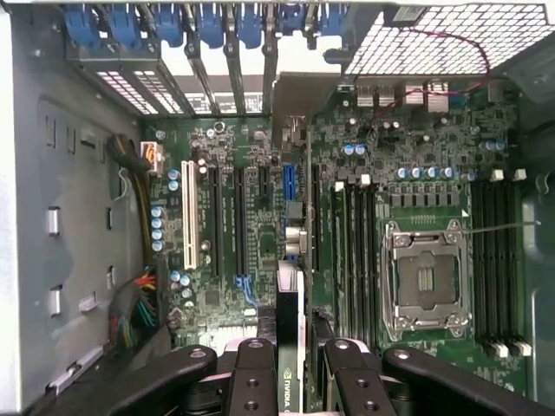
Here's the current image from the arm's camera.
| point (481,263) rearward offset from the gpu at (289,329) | 168 mm |
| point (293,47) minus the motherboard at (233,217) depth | -107 mm |
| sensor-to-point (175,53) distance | 179 mm |
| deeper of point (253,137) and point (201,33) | point (253,137) |
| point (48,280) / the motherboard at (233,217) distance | 150 mm |
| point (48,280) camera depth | 158 mm |
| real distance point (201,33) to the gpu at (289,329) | 145 mm |
